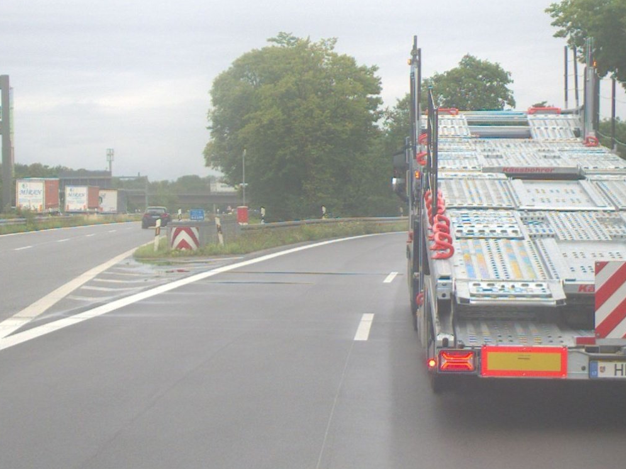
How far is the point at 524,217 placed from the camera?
18302mm

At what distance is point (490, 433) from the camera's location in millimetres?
13428

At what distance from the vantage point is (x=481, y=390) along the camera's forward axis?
13436 millimetres

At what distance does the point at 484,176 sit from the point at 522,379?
9.01m

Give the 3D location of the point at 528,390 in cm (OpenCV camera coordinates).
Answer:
(133, 96, 1338)

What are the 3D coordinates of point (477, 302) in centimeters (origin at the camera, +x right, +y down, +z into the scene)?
(108, 44, 1413)

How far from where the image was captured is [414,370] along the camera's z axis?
537 inches

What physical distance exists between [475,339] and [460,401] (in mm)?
398

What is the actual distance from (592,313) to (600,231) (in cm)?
176

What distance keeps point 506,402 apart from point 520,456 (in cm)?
35

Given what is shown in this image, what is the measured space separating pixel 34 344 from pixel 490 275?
917 centimetres

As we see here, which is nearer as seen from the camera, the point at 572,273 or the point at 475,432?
the point at 475,432

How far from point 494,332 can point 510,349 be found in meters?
1.14

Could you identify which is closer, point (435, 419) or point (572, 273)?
point (435, 419)

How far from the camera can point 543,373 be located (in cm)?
1340

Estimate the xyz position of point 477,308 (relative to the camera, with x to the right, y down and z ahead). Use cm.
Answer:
(103, 46, 1362)

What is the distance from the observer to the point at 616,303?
13696mm

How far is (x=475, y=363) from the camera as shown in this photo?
44.7 feet

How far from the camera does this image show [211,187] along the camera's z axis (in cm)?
7237

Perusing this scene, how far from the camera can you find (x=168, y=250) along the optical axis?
61.0 m
